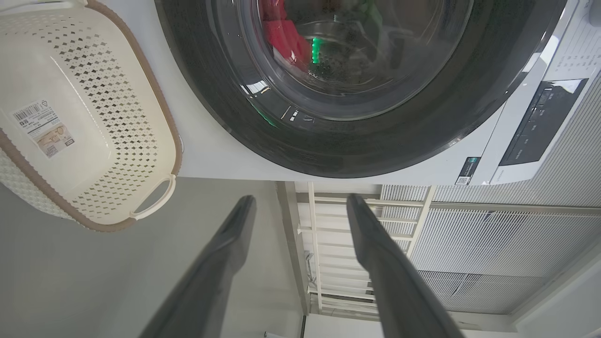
**Question:** Please determine how far apart pixel column 314, row 258 and pixel column 499, row 248 are. Use mm. Reply in plain English.
**Answer:** Best guess: 1564mm.

**Question:** Work out whether pixel column 497, row 201 or pixel column 472, row 157 is the more distant one. Reply in plain English.
**Answer:** That's pixel column 497, row 201.

**Question:** Pixel column 502, row 174 — depth? Use mm. Reply in plain English.
**Answer:** About 406mm from the camera.

